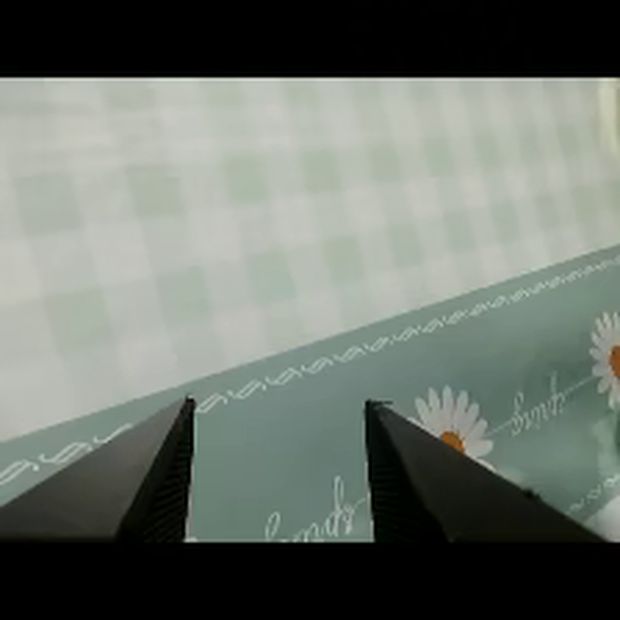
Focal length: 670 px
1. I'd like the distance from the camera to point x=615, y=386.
77.4 cm or so.
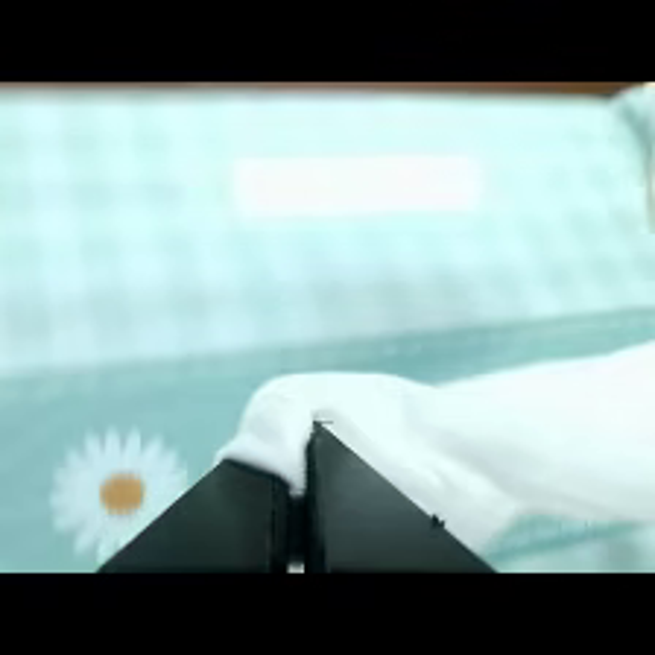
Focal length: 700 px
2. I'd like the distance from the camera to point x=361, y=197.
83.8 cm or so.
